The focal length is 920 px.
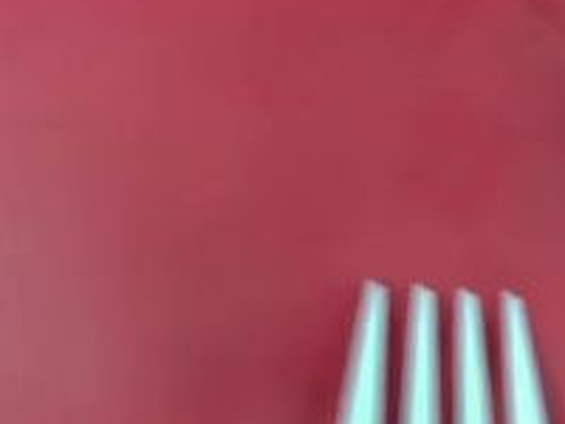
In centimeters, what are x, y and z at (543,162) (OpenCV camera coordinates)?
(2.9, -0.5, 9.8)

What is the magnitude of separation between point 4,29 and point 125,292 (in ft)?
0.097

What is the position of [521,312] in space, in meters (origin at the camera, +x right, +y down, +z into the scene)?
(0.026, 0.011, 0.095)

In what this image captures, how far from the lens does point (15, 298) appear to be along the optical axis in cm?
9.9

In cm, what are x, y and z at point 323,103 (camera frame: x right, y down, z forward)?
(0.5, -1.1, 9.9)

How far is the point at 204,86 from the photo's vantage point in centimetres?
9.9

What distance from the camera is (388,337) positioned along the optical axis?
95mm

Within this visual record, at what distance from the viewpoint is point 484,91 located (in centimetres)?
9.9

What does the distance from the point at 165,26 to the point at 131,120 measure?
10mm

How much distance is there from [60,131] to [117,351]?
0.023 meters

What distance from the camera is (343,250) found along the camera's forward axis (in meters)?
0.098

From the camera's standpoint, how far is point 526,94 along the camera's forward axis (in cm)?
9.9

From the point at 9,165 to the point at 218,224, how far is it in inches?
0.87

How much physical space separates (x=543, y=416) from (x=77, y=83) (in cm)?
6.0

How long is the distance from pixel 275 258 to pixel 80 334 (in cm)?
2.2

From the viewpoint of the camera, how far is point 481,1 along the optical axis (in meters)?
0.099

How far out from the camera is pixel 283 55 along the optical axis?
0.099m

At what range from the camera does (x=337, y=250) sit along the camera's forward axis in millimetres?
98
